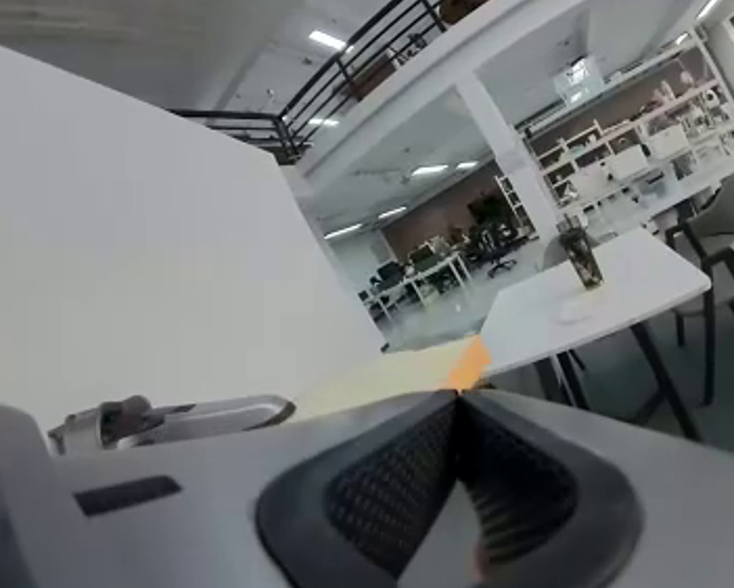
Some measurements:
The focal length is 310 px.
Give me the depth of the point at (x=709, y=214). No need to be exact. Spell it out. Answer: eighty centimetres
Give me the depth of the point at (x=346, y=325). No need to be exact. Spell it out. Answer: one hundred seventy-seven centimetres
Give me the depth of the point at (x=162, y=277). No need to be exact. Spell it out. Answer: one hundred seventeen centimetres
